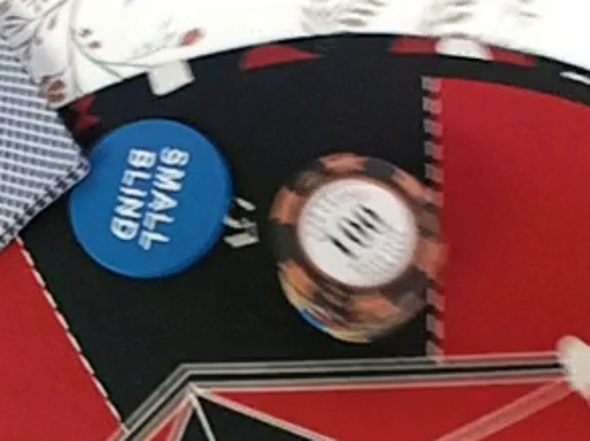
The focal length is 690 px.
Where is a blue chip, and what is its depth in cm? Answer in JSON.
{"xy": [148, 214], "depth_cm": 19.4}
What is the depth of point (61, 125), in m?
0.196
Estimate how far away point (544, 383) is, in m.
0.181
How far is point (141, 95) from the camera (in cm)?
20.7
